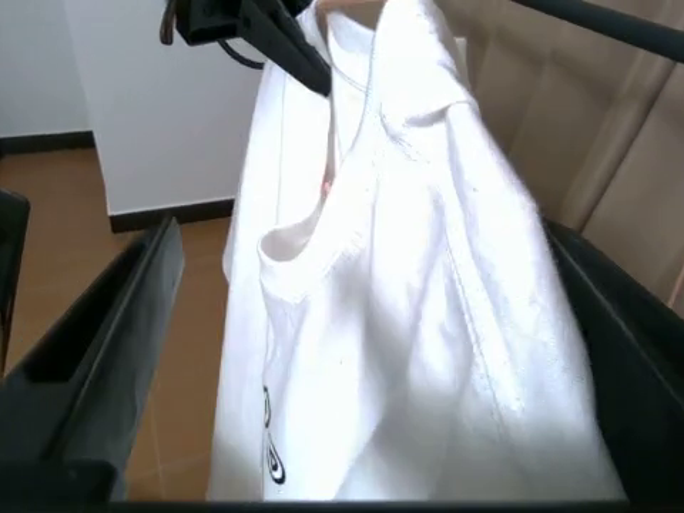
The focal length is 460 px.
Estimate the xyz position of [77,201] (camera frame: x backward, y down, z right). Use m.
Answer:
(-1.890, -0.235, -1.129)

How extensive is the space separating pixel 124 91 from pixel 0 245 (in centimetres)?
121.4

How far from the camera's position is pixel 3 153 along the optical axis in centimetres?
203.8

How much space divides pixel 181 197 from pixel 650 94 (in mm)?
1605

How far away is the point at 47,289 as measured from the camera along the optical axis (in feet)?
4.98

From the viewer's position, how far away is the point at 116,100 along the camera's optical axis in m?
1.51

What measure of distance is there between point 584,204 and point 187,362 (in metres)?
1.16

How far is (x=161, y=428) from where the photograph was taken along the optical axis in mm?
1236

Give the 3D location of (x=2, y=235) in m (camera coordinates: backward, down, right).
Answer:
(-0.495, -0.024, -0.386)

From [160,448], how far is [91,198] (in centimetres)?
121.2

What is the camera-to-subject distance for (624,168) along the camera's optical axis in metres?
0.72

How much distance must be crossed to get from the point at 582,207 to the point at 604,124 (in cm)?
14.2

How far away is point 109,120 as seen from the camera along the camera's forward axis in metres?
1.54

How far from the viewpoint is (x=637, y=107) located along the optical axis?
0.67 meters

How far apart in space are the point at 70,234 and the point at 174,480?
1.09 meters

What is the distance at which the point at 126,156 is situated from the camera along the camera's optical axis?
164.9 cm

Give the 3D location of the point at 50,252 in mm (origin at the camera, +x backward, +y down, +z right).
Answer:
(-1644, -13, -1088)

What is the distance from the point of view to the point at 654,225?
0.71 meters
